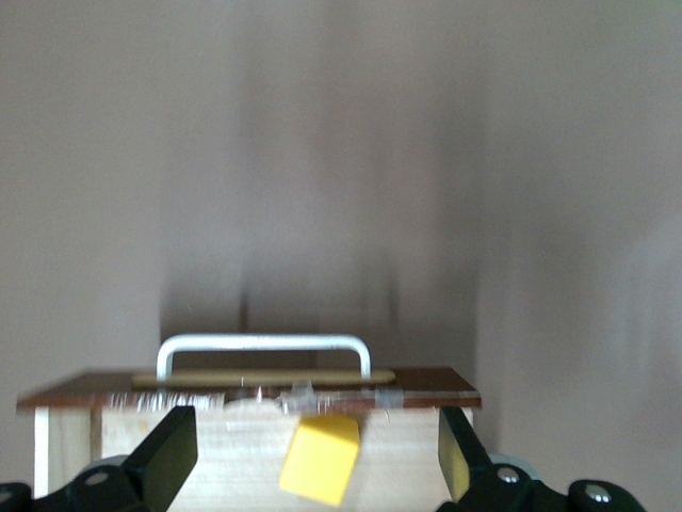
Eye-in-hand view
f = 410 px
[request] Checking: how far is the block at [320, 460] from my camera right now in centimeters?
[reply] Around 31.2 cm.
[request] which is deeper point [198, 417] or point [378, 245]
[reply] Point [378, 245].
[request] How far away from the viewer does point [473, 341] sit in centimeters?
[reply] Around 47.2 cm.
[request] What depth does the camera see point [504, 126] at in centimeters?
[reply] Around 46.0 cm.
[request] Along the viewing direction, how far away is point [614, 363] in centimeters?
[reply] Around 47.7 cm.
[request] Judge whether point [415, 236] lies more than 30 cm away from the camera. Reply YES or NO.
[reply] YES.
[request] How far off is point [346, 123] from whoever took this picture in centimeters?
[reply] Around 45.6 cm.
